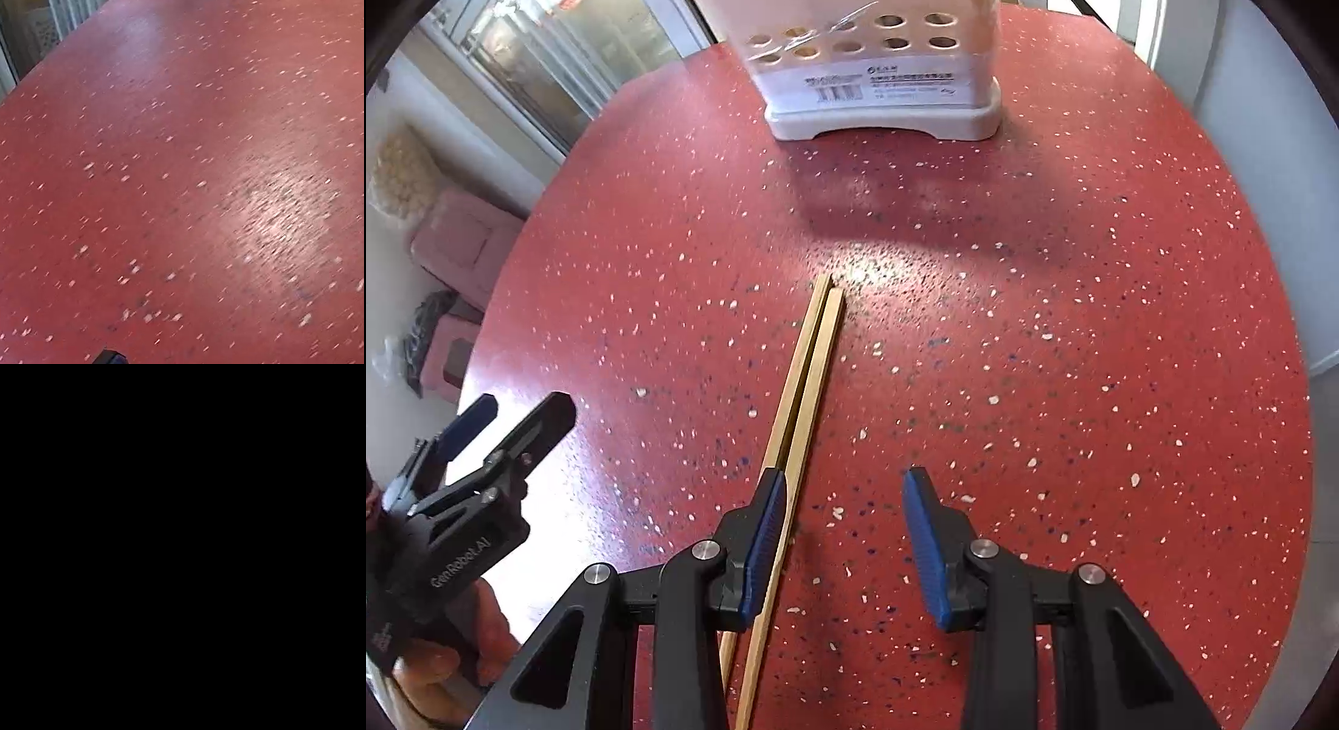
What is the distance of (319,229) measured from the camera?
0.183m

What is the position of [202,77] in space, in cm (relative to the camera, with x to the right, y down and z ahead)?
(1.4, -8.9, 31.0)

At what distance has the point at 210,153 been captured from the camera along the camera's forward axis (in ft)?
0.784

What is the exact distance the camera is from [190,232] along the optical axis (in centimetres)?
19.8

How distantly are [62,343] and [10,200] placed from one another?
125mm

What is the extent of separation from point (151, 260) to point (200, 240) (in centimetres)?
2.8

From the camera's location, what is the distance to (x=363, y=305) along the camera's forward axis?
14.8cm

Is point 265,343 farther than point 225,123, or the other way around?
point 225,123

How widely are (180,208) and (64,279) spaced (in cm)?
7.6

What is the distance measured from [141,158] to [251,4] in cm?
29.9

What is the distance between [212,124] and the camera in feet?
0.853

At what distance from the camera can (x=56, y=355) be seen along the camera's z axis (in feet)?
0.538

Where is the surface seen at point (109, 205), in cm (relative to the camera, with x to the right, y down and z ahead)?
(-4.4, 1.3, 22.4)

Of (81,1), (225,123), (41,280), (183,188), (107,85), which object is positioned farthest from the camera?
(81,1)

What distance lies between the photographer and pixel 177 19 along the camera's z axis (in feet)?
1.401

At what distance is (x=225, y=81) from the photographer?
29.9cm

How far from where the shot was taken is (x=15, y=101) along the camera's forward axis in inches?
14.25

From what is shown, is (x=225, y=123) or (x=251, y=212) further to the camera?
(x=225, y=123)

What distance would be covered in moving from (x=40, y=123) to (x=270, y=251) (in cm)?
23.6

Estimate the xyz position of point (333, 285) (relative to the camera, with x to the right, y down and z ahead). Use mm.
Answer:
(70, 48, 159)

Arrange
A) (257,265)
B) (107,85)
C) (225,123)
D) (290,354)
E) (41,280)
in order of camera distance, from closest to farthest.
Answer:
1. (290,354)
2. (257,265)
3. (41,280)
4. (225,123)
5. (107,85)

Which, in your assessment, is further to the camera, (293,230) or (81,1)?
(81,1)

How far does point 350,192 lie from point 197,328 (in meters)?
0.114
